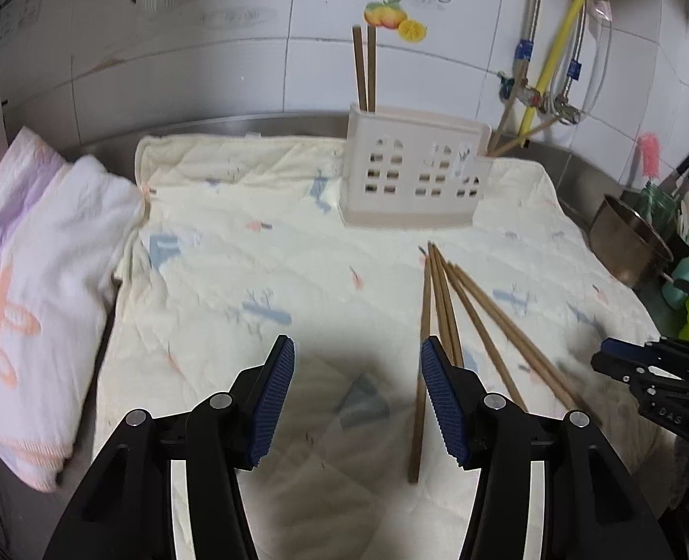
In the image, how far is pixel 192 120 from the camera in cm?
34.1

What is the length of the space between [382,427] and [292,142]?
345 millimetres

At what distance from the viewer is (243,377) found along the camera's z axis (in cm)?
9.1

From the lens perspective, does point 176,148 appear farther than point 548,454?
Yes

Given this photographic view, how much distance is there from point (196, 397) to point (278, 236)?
20.3 centimetres

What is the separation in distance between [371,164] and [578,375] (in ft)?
1.052

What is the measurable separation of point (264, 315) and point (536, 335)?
0.271m

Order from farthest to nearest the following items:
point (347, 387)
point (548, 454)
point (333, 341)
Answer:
point (333, 341), point (347, 387), point (548, 454)

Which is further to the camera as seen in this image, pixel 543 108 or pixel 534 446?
pixel 543 108

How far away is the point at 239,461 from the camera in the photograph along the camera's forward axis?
0.064 m

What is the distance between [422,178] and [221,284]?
251 millimetres

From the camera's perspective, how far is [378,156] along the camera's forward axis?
1.014 feet

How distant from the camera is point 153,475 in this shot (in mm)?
51

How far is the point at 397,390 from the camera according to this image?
0.719ft

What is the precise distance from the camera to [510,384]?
219 mm

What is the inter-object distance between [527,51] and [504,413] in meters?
0.556

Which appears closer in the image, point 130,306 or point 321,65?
point 130,306

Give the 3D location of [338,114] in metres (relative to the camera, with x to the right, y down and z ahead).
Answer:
(-0.010, -0.231, 0.378)

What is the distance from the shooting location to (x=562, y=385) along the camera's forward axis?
0.717 ft

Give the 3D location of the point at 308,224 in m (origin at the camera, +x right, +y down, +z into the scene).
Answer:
(-0.044, -0.068, 0.364)

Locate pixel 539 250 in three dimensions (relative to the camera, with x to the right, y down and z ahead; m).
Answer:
(0.290, -0.041, 0.380)

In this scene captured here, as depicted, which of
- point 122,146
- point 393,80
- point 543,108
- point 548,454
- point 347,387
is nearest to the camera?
point 548,454

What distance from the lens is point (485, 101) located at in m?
0.424
